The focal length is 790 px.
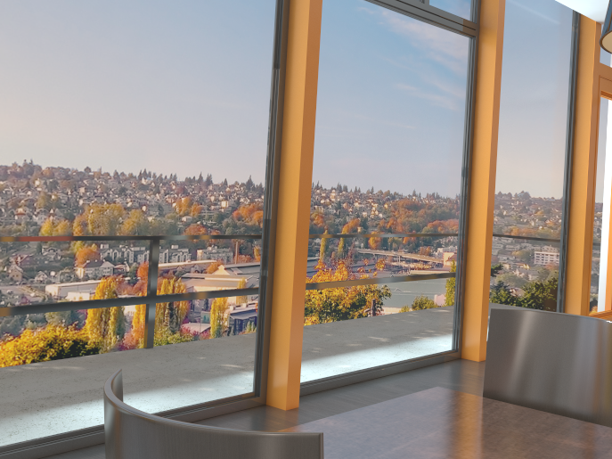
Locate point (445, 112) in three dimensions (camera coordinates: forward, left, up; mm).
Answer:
(6093, -1095, 913)

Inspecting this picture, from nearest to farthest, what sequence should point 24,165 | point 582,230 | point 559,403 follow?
point 559,403 → point 24,165 → point 582,230

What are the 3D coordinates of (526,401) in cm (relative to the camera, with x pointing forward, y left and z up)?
(239, -67, -52)

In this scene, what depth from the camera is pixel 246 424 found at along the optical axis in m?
4.41

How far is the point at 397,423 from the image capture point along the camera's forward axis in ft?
6.73

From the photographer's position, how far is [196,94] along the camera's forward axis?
429cm

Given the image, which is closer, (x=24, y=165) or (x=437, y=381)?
(x=24, y=165)

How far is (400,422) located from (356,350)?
3435 millimetres

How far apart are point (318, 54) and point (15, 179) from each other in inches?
76.0

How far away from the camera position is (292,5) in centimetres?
469

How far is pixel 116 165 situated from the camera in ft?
13.0

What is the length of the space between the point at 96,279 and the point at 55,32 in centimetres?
119

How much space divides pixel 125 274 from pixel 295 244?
3.45 feet

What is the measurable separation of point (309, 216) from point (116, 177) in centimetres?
124

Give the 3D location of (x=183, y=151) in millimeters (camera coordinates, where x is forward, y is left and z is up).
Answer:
(4258, 656, 416)

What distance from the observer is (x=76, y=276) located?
3859 mm

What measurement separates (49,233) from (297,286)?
1522mm

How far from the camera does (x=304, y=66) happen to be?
463cm

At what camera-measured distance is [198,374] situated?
446 cm

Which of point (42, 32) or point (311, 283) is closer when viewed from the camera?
point (42, 32)

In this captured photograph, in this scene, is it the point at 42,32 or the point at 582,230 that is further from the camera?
the point at 582,230

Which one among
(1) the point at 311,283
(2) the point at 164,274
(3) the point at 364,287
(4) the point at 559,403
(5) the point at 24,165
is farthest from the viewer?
(3) the point at 364,287

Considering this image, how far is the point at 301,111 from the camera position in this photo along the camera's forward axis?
464 centimetres
